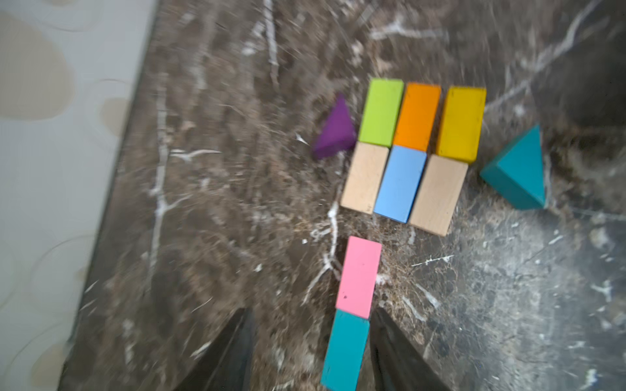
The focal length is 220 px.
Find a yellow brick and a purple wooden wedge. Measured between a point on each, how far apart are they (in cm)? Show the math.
Yellow brick: pixel (461, 123), depth ≈ 18.8 cm
Purple wooden wedge: pixel (333, 130), depth ≈ 20.1 cm
Offset in the image plane ≈ 10.9 cm
Depth offset = 20.1 - 18.8 = 1.3 cm
Distance = sqrt(offset in the image plane^2 + depth offset^2) = sqrt(10.9^2 + 1.3^2) = 11.0 cm
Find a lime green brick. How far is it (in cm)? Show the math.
Position in the image: (381, 112)
Opposite edges: (374, 144), (387, 79)
Apparent size = sqrt((387 - 374)^2 + (144 - 79)^2) = 66 px
True size ≈ 6.2 cm
Distance = focal length * true size / apparent size = 220 * 6.2 / 66 = 20.7 cm
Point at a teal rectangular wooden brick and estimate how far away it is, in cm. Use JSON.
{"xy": [344, 350], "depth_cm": 18.6}
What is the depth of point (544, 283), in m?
0.169
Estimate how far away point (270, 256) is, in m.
0.229
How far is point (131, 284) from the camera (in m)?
0.270
